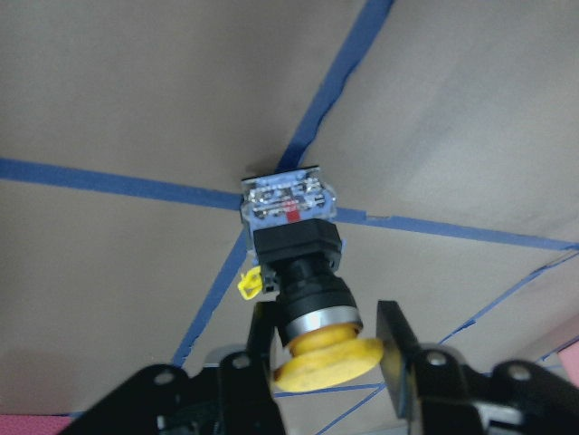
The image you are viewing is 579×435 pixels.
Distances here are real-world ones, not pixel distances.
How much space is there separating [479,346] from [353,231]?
0.258m

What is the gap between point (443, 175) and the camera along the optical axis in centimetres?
20.4

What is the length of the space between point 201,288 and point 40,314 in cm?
8.1

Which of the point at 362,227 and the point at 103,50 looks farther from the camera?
the point at 362,227

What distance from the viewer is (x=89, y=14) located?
0.388ft

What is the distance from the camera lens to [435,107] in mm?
171

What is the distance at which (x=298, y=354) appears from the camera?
0.135 meters

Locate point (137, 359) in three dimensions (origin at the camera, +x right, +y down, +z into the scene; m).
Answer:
(-0.100, 0.091, 0.268)

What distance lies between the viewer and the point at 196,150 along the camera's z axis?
0.160 meters

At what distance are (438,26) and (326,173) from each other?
72 mm

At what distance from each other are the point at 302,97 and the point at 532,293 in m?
0.280

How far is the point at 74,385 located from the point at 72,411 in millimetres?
41

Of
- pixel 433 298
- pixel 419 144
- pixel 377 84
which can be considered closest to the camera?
pixel 377 84

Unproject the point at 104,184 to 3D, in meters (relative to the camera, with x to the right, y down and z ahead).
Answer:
(-0.073, -0.013, 0.162)

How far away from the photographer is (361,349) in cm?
13.3

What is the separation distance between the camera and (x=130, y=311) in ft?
0.747

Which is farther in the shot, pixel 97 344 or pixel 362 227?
pixel 97 344

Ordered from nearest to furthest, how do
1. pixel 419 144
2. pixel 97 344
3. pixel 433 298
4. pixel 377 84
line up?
pixel 377 84
pixel 419 144
pixel 97 344
pixel 433 298

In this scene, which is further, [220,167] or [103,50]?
[220,167]

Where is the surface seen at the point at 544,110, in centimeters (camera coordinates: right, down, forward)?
(11.2, -4.8, 18.7)

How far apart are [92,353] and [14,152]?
151 millimetres

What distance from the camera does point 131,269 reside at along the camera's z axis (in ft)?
0.666

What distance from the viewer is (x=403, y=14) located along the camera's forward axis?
0.456 ft
